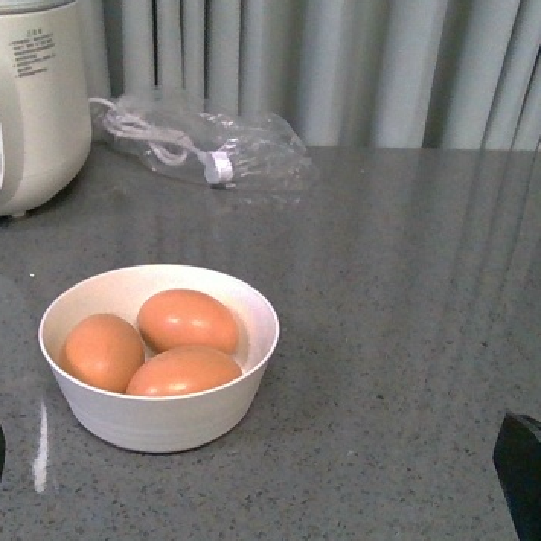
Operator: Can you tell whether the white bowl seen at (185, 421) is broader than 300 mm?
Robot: no
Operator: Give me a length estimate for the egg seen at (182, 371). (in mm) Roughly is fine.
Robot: ~50 mm
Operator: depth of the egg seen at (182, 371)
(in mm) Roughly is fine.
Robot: ~279 mm
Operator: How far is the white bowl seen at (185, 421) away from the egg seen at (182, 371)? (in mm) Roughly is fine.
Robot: ~23 mm
